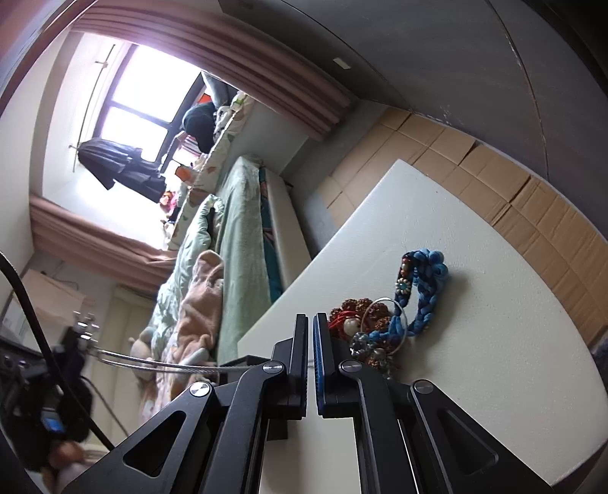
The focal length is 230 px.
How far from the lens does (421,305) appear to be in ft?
0.556

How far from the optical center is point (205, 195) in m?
1.647

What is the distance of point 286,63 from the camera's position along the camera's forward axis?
103.7 cm

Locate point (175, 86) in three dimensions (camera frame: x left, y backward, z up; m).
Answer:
(1.408, -1.666, 1.859)

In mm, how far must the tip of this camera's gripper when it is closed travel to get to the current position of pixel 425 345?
104

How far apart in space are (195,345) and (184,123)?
186.0cm

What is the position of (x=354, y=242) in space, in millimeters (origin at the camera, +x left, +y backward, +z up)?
(-56, -277, 23)

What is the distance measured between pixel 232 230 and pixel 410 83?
0.863 m

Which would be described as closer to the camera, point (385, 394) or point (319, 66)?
point (385, 394)

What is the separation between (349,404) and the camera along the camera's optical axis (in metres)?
0.062

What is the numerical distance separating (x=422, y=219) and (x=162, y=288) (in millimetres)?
1578

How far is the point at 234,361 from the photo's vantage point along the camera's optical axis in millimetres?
302

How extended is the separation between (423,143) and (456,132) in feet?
0.533

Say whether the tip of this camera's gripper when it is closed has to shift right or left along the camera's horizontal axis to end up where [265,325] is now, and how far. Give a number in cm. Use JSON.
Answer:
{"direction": "left", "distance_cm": 7.2}

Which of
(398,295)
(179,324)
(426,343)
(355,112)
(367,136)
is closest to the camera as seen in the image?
(426,343)

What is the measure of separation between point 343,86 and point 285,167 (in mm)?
762

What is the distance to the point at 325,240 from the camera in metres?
1.109

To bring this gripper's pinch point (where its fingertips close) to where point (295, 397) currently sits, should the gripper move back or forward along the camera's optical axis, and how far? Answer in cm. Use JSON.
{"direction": "back", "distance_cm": 6.3}

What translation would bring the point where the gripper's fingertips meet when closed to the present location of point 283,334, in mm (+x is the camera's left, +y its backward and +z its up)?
(36, -201, -70)

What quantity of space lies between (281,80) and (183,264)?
3.884ft

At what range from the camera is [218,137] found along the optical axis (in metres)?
1.509

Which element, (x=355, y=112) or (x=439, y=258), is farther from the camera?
(x=355, y=112)

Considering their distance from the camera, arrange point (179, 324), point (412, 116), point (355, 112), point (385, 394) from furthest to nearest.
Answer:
1. point (355, 112)
2. point (412, 116)
3. point (179, 324)
4. point (385, 394)

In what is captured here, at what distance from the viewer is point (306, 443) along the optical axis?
0.214 m

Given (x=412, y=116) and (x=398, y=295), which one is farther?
(x=412, y=116)

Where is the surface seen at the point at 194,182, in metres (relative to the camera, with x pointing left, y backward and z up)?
(0.883, -1.601, 0.615)

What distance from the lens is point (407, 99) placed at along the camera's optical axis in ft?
2.570
